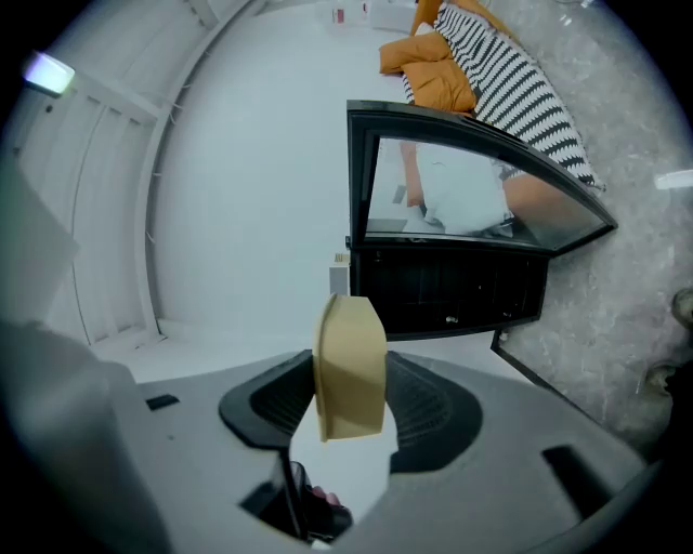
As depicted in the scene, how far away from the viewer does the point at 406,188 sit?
29.1cm

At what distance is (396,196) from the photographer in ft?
1.028

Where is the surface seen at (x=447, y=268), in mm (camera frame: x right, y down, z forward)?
(493, -30, 739)

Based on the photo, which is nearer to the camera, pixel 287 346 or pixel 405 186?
pixel 405 186

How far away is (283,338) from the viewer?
3.134 feet

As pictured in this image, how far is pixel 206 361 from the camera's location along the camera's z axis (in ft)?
2.596

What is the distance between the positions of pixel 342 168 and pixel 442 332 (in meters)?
0.953

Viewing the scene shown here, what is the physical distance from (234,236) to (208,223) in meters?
0.254

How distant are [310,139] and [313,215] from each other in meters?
0.489

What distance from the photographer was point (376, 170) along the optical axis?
0.773ft

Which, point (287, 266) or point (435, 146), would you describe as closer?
point (435, 146)

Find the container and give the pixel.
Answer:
(351, 368)

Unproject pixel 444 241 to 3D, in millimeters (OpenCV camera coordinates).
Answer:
(303, -105, 467)

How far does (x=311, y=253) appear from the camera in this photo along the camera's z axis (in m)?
0.892

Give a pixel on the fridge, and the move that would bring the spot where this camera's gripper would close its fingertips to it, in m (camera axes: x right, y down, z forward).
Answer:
(454, 286), offset (0.548, 0.004, 0.643)

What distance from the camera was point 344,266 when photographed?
526 millimetres

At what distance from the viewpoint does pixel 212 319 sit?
0.968 metres

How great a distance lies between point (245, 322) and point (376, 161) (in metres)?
1.148

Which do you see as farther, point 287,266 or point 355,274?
point 287,266
